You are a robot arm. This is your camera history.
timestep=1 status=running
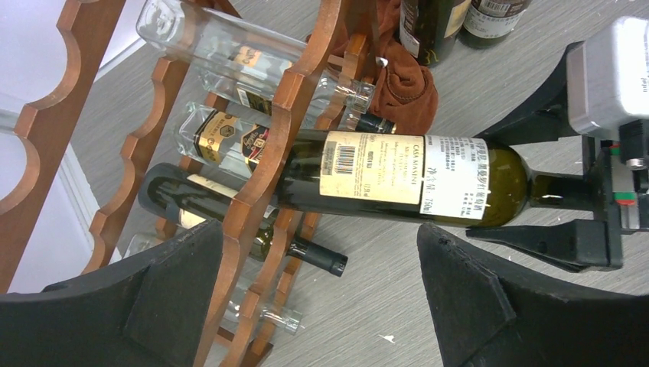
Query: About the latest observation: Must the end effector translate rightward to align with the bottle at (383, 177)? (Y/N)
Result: Y
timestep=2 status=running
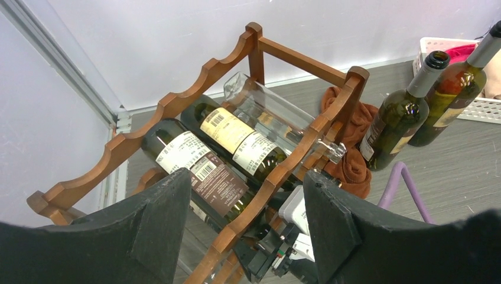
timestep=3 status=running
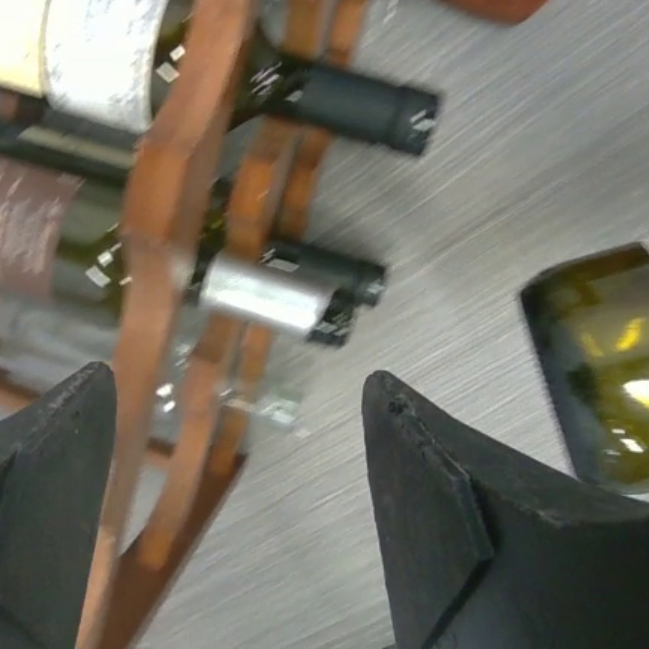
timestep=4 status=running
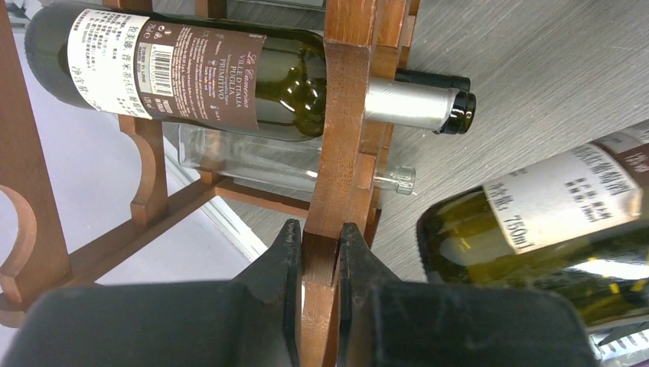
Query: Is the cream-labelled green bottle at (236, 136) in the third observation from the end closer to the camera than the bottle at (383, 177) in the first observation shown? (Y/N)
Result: N
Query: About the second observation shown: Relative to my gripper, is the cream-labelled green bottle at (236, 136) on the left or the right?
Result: left
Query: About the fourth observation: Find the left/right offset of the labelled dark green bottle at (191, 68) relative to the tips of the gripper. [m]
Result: left 0.08
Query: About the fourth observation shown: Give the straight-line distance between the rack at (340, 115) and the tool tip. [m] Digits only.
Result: 0.06
